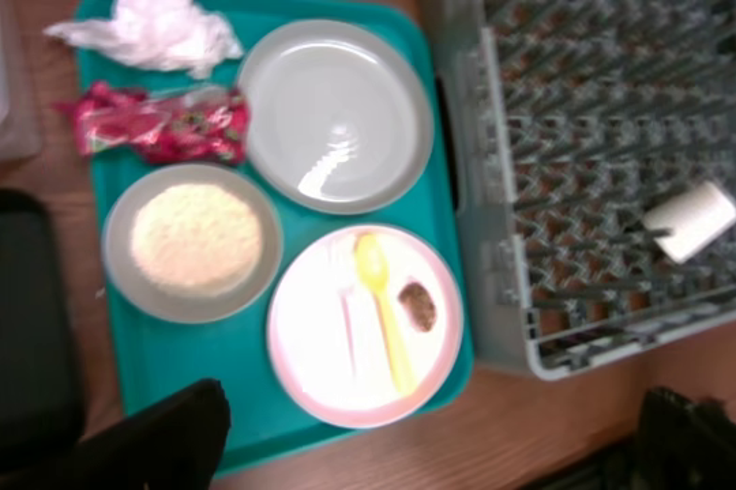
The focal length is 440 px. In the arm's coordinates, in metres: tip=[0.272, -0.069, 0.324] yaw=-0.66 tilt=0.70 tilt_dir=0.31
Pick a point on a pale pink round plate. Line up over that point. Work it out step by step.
Pale pink round plate: pixel (326, 338)
Spot straight below the gripper: (273, 318)
Error right in the image ≈ 0.050 m
Error up in the image ≈ -0.020 m
Image right, in the arm's axes = (cos(yaw), sin(yaw)) = (cos(-0.66), sin(-0.66)) = (0.790, -0.613)
Image up, in the arm's axes = (-sin(yaw), cos(yaw)) = (0.613, 0.790)
Move = error right * image right + error up * image up = 0.050 * (0.790, -0.613) + (-0.020) * (0.613, 0.790) = (0.027, -0.046) m
Target = tip + move = (0.272, -0.069) + (0.027, -0.046) = (0.299, -0.115) m
Distance to move = sqrt(0.027^2 + (-0.046)^2) = 0.053 m
Lined up before the move (within 0.02 m)? 0.053 >= 0.02, so no
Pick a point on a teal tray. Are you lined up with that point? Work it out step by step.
Teal tray: pixel (171, 354)
Spot straight below the gripper: (273, 318)
Error right in the image ≈ -0.076 m
Error up in the image ≈ -0.030 m
Image right, in the arm's axes = (cos(yaw), sin(yaw)) = (cos(-0.66), sin(-0.66)) = (0.790, -0.613)
Image up, in the arm's axes = (-sin(yaw), cos(yaw)) = (0.613, 0.790)
Move = error right * image right + error up * image up = -0.076 * (0.790, -0.613) + (-0.030) * (0.613, 0.790) = (-0.078, 0.023) m
Target = tip + move = (0.272, -0.069) + (-0.078, 0.023) = (0.194, -0.046) m
Distance to move = sqrt((-0.078)^2 + 0.023^2) = 0.081 m
Lined up (within 0.02 m)? 0.081 >= 0.02, so no
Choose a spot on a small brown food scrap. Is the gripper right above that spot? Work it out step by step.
Small brown food scrap: pixel (416, 300)
Spot straight below the gripper: (273, 318)
Error right in the image ≈ 0.136 m
Error up in the image ≈ 0.017 m
Image right, in the arm's axes = (cos(yaw), sin(yaw)) = (cos(-0.66), sin(-0.66)) = (0.790, -0.613)
Image up, in the arm's axes = (-sin(yaw), cos(yaw)) = (0.613, 0.790)
Move = error right * image right + error up * image up = 0.136 * (0.790, -0.613) + 0.017 * (0.613, 0.790) = (0.118, -0.070) m
Target = tip + move = (0.272, -0.069) + (0.118, -0.070) = (0.390, -0.139) m
Distance to move = sqrt(0.118^2 + (-0.070)^2) = 0.137 m
Lined up (within 0.02 m)? 0.137 >= 0.02, so no
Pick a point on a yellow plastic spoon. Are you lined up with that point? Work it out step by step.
Yellow plastic spoon: pixel (371, 260)
Spot straight below the gripper: (273, 318)
Error right in the image ≈ 0.089 m
Error up in the image ≈ 0.054 m
Image right, in the arm's axes = (cos(yaw), sin(yaw)) = (cos(-0.66), sin(-0.66)) = (0.790, -0.613)
Image up, in the arm's axes = (-sin(yaw), cos(yaw)) = (0.613, 0.790)
Move = error right * image right + error up * image up = 0.089 * (0.790, -0.613) + 0.054 * (0.613, 0.790) = (0.103, -0.012) m
Target = tip + move = (0.272, -0.069) + (0.103, -0.012) = (0.375, -0.081) m
Distance to move = sqrt(0.103^2 + (-0.012)^2) = 0.104 m
Lined up (within 0.02 m)? 0.104 >= 0.02, so no
